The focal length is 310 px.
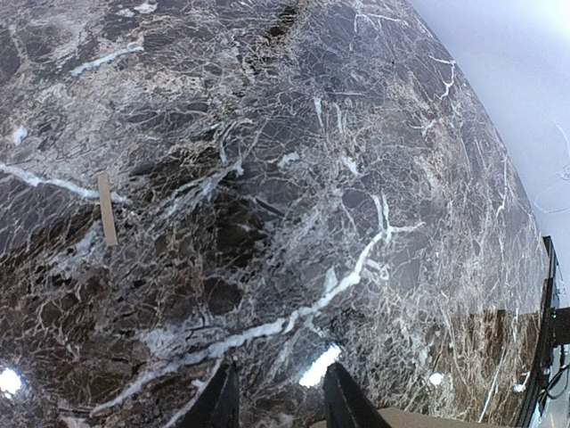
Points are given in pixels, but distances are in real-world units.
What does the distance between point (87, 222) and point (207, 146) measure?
0.216 feet

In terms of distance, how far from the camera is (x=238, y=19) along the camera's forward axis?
179mm

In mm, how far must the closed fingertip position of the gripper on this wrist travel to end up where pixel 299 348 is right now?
46

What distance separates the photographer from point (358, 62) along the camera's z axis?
232 mm

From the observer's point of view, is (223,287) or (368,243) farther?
(368,243)

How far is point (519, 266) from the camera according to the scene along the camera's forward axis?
313 millimetres

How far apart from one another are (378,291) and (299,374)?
0.228 ft

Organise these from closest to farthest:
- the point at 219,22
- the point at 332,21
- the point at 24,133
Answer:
the point at 24,133 < the point at 219,22 < the point at 332,21

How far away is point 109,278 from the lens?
0.106 metres

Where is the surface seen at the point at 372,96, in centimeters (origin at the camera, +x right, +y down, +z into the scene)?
(7.7, -9.5, 22.5)

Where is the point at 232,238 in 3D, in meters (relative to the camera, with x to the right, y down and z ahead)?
(-0.020, 0.010, 0.136)

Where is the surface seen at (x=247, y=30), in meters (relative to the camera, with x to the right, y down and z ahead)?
(-0.020, -0.124, 0.179)

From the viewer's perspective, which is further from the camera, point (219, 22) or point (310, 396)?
point (219, 22)

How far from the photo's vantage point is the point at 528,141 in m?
0.400

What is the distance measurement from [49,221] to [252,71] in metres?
0.137

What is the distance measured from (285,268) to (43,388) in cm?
12.1

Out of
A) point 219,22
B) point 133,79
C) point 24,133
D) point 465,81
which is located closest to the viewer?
point 24,133

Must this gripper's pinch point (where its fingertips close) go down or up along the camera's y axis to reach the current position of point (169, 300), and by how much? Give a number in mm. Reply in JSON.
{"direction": "up", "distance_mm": 19}

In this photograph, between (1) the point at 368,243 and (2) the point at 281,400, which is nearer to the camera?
(2) the point at 281,400

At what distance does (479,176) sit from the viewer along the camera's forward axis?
0.986ft

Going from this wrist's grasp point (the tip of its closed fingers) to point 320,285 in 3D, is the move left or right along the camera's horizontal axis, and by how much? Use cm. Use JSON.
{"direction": "right", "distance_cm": 1.9}

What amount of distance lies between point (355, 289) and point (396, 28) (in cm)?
32.8

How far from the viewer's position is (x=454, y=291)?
0.213m

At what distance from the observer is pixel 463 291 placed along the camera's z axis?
0.722ft

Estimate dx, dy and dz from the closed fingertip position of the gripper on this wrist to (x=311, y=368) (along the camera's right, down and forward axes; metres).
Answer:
(0.014, 0.021, 0.044)

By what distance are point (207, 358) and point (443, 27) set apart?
1.803 feet

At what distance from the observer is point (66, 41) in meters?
0.116
